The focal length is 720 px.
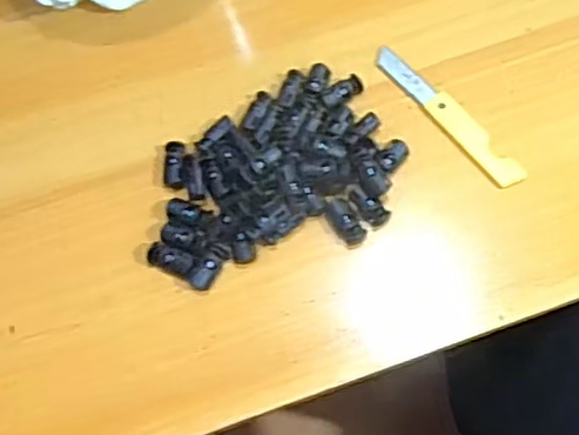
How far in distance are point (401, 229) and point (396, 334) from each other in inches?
2.33

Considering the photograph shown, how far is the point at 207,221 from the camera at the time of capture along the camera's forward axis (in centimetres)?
42.1

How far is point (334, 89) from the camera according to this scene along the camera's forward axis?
1.438 feet

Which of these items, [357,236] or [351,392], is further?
[351,392]

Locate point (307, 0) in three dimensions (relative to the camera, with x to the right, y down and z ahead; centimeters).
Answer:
(1.2, -14.2, 46.7)

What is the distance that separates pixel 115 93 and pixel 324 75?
0.133m

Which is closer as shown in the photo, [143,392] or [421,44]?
[143,392]

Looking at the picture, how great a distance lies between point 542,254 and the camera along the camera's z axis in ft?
1.347

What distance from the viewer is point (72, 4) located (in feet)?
1.560

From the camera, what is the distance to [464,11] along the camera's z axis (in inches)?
18.06

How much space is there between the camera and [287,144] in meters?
0.421

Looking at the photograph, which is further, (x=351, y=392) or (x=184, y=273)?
(x=351, y=392)

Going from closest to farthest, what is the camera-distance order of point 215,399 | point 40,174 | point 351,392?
point 215,399 < point 40,174 < point 351,392

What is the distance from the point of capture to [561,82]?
0.434 m

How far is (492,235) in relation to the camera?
414 mm

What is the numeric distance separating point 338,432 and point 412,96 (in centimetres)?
49.9

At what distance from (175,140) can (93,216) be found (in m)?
0.066

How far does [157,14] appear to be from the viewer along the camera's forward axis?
479 mm

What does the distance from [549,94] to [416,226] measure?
4.64 inches

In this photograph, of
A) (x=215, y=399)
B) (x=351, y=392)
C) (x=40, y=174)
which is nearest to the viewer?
(x=215, y=399)

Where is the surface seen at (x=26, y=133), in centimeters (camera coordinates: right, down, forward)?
(-16.0, -5.2, 44.5)

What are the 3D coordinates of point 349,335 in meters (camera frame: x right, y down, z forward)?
(0.033, 0.065, 0.401)

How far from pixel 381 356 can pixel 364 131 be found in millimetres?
130
